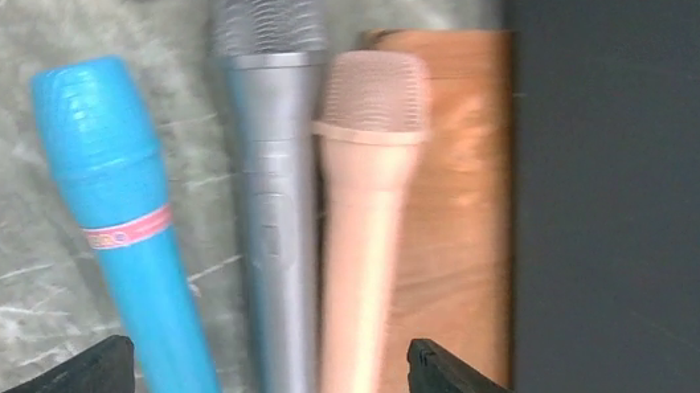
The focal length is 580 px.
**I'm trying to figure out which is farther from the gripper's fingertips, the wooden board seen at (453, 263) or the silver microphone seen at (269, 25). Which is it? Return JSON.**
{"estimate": "wooden board"}

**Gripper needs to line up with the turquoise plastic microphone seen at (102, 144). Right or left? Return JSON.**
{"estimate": "left"}

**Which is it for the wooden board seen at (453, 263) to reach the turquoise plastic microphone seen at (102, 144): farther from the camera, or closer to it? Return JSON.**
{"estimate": "closer"}

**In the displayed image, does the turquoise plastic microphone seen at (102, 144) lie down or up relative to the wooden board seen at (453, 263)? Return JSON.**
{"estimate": "up"}

